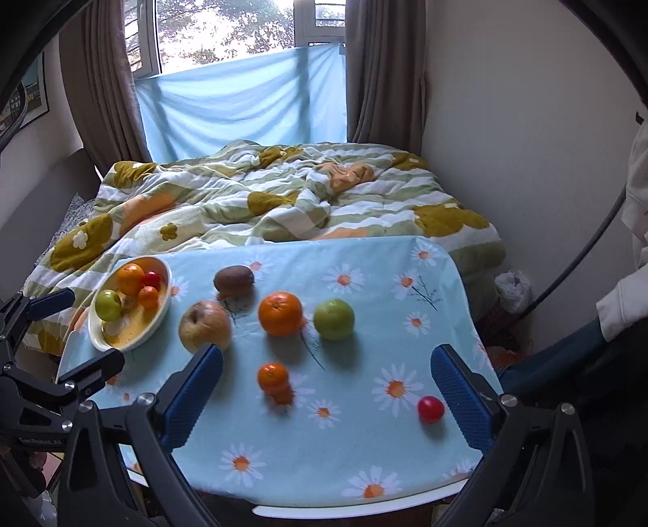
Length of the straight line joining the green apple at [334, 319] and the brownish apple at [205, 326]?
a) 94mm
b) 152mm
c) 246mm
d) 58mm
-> b)
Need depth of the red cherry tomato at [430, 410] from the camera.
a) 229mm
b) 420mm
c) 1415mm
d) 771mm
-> a)
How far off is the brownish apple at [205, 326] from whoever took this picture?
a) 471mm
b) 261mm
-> b)
